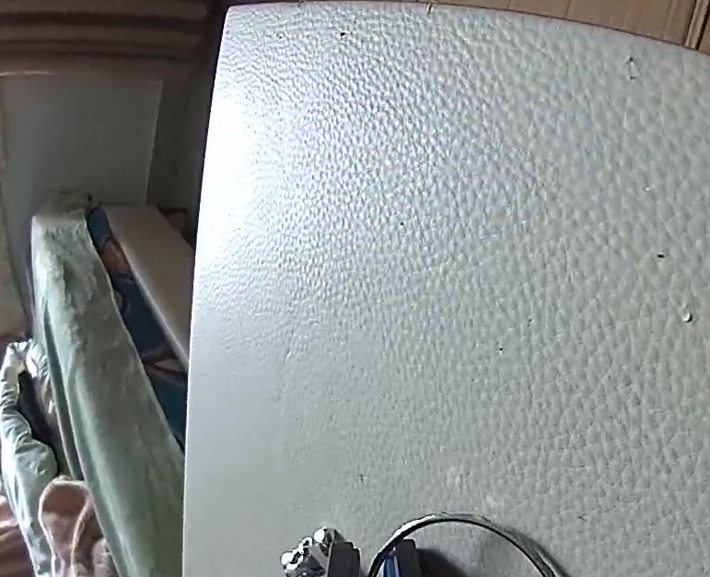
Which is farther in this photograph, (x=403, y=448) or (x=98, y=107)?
(x=98, y=107)

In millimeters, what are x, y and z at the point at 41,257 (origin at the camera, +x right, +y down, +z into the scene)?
(-691, -100, 1133)

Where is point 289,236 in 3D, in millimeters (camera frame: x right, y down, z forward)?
(-17, -14, 150)

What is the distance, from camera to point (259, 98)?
16.1cm

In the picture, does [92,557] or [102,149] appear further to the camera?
[102,149]

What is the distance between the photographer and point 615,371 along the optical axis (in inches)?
2.79

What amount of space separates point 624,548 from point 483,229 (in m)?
0.054

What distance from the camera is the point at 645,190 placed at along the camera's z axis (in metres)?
0.066

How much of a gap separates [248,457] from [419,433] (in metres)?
0.096

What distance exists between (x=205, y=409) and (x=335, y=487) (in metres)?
0.101

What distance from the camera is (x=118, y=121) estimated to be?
150.1cm

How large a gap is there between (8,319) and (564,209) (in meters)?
1.817

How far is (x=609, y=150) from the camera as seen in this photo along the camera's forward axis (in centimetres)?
7.0

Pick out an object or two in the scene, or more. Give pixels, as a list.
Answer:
- thin silver hoop [505, 547]

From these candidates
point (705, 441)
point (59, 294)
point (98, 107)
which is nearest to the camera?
point (705, 441)

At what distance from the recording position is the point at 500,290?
0.089 metres

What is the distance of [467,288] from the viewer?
95mm

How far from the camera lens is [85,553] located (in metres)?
0.541
